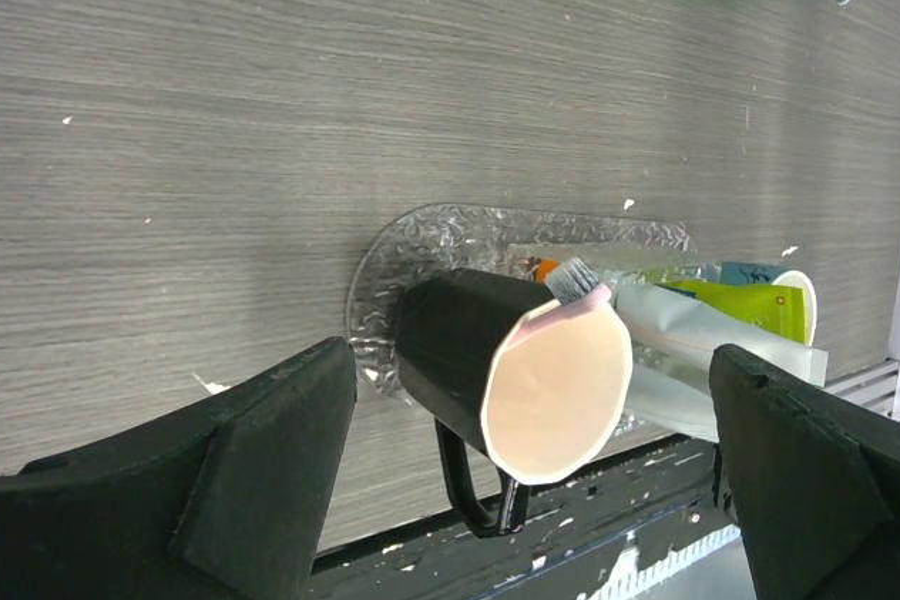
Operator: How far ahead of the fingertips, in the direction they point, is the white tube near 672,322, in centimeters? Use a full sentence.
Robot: Depth-wise, along the approach, the white tube near 672,322 lies in front of the fingers by 10.2 cm.
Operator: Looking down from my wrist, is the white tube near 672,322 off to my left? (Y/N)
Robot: N.
